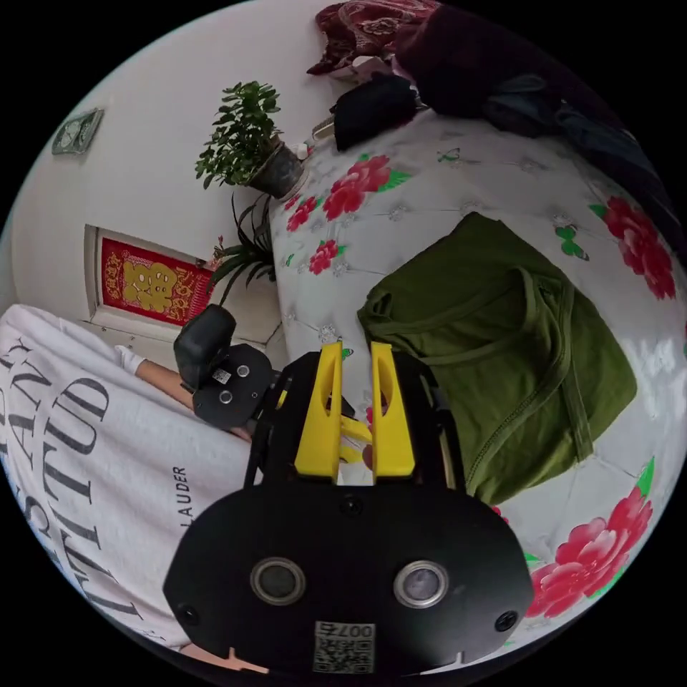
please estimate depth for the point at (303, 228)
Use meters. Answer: 0.641 m
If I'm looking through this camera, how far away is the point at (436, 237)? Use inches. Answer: 12.4 in
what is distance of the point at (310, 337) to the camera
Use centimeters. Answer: 48.3 cm
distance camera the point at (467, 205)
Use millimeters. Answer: 274 mm
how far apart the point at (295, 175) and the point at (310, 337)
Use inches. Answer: 32.5 in
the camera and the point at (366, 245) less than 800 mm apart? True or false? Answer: true
